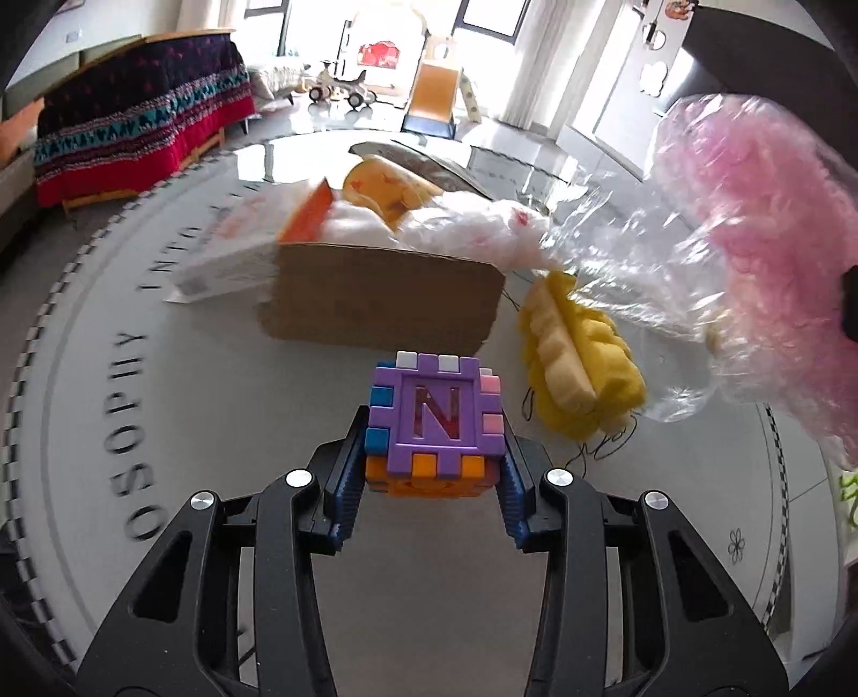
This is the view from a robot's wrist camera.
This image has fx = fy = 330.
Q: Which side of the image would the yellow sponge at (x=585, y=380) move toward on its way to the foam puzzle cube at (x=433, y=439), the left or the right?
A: Left
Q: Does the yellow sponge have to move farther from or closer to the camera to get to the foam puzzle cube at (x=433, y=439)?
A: Closer
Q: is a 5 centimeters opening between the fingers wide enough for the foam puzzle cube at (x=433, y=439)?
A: Yes
